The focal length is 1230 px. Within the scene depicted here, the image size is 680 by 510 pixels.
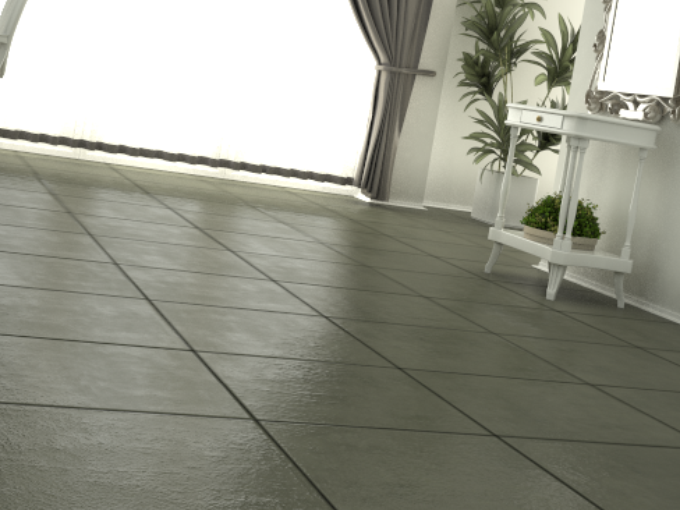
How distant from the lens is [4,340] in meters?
3.01

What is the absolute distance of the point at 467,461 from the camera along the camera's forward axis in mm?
2659

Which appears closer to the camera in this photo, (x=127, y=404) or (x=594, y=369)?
(x=127, y=404)

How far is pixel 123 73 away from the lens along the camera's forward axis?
7.74m

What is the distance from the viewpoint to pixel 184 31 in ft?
25.9

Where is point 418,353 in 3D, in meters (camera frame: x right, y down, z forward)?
(0.23, 0.29, 3.70)

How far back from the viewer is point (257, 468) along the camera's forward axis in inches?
93.4

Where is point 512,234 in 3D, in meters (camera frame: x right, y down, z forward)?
(0.79, -0.09, 5.64)

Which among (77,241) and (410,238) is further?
(410,238)

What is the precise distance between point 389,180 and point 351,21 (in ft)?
3.64

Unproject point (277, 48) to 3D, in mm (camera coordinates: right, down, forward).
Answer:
(-411, -1368, 8054)

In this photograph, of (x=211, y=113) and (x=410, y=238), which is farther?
(x=211, y=113)

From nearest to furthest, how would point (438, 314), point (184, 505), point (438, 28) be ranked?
point (184, 505), point (438, 314), point (438, 28)

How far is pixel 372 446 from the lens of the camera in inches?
104

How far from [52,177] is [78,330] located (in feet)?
12.0

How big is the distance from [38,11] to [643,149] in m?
4.03

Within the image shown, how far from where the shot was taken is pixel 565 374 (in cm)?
376

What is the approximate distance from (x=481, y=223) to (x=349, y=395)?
5.41 m

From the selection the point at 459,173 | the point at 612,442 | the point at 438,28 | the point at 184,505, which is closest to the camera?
the point at 184,505

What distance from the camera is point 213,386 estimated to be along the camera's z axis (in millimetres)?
2913

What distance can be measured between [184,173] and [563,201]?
371 cm

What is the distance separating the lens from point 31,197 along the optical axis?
5.76m

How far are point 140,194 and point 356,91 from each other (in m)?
2.19
